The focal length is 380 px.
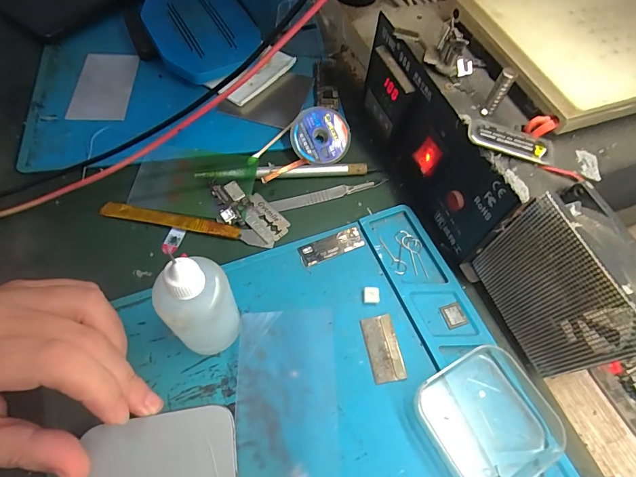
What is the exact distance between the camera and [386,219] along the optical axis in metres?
0.274

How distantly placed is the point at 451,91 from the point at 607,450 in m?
0.221

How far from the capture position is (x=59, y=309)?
0.186m

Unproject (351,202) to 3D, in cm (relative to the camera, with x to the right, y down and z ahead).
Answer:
(2.5, -2.6, 28.3)

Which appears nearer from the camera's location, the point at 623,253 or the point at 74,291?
the point at 623,253

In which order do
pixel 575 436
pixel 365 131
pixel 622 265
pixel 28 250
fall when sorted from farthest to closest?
pixel 365 131, pixel 28 250, pixel 575 436, pixel 622 265

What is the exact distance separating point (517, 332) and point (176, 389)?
20.2 cm

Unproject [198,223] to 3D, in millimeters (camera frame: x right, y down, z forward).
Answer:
(-82, -10, 261)

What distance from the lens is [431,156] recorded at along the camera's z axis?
242mm

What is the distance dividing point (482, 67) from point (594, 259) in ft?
0.425

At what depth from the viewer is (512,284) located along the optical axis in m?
0.227

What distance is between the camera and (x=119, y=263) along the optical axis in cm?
24.7

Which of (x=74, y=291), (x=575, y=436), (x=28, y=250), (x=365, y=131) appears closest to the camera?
(x=74, y=291)

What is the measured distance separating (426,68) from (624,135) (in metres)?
0.116

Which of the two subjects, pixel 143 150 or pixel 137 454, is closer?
pixel 137 454

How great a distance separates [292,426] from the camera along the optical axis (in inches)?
8.15

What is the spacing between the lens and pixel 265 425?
0.678 ft

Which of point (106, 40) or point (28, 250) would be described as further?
point (106, 40)

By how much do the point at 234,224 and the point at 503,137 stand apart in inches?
6.84

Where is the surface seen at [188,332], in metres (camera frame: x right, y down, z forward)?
(-0.061, 0.044, 0.180)

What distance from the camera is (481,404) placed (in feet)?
0.706

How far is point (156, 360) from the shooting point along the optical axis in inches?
8.61

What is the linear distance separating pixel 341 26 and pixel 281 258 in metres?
0.248
